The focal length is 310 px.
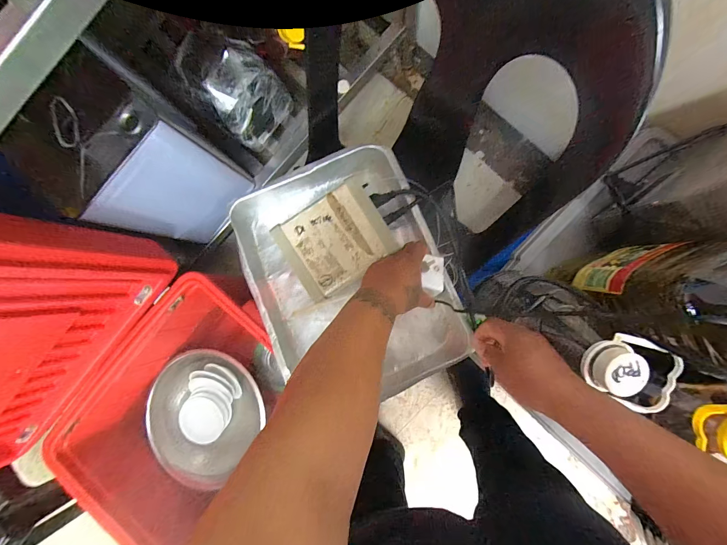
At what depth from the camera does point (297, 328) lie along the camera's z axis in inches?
23.02

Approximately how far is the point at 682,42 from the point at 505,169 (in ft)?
1.730

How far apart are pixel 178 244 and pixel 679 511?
93.0 cm

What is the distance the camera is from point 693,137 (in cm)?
51.0

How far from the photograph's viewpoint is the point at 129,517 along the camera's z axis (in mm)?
777

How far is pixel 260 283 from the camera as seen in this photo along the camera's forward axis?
56.2cm

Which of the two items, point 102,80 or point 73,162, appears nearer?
point 73,162

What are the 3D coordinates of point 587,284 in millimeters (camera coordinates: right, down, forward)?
(337, 19, 461)

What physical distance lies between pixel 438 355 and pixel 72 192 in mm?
686

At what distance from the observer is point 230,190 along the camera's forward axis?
792 millimetres

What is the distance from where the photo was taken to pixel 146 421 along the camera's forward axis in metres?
0.857

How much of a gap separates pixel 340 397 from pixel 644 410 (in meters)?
0.363

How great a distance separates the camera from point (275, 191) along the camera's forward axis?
58.0cm

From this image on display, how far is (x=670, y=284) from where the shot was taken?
0.342 meters

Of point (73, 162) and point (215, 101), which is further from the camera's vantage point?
point (215, 101)

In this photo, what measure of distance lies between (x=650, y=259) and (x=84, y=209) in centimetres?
86.7

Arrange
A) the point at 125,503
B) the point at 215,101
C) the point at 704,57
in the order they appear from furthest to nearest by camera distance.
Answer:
the point at 125,503, the point at 215,101, the point at 704,57

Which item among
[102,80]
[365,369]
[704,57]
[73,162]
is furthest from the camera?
[102,80]

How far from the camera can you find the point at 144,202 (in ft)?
2.055

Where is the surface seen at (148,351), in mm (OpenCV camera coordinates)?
(-546, 200, 779)

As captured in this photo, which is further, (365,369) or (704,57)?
(704,57)

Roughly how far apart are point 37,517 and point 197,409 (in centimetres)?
36.0

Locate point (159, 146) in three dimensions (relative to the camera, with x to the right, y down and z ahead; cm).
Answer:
(-39.3, -24.3, 59.0)
